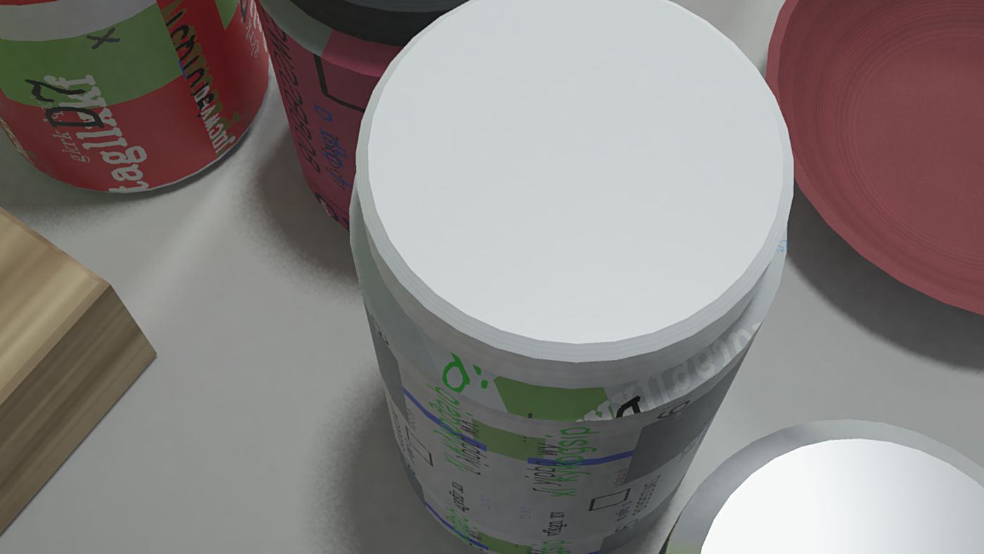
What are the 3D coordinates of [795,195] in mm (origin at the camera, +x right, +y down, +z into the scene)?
(80, -21, 332)

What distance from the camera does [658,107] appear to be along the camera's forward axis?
19.0 centimetres

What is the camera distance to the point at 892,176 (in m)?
0.330

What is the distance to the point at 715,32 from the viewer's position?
0.196 meters

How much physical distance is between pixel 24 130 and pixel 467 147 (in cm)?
16.3

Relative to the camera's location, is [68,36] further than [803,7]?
No

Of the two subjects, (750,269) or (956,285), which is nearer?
(750,269)

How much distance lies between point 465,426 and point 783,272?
0.470 ft

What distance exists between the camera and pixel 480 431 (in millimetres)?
205

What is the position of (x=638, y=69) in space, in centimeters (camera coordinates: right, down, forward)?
(2.2, -3.2, 19.3)

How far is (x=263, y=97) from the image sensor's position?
0.338 metres

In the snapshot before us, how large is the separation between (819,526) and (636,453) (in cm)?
5.5

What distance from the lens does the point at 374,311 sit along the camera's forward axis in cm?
19.8

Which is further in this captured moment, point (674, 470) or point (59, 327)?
point (59, 327)

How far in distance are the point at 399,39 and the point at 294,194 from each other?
0.103m

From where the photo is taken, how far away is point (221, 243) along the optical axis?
0.327 metres

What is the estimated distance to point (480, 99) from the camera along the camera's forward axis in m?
0.191

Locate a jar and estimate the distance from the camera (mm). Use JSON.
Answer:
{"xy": [564, 259], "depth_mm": 180}
